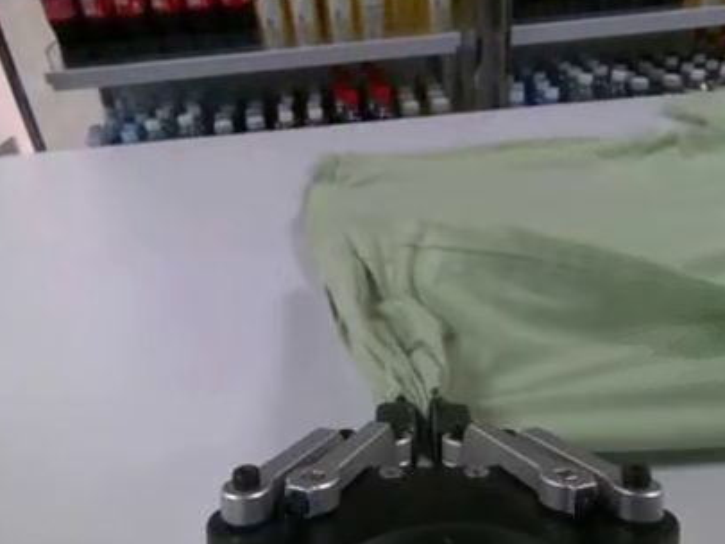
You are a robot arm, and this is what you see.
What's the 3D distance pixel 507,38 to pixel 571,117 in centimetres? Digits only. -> 78.1
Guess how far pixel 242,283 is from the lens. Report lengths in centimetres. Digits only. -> 33.1
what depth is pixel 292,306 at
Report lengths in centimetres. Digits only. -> 30.8
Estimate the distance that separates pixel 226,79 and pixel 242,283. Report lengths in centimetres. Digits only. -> 131.8
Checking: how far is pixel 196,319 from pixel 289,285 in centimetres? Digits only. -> 5.2
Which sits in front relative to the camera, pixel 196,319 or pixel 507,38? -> pixel 196,319
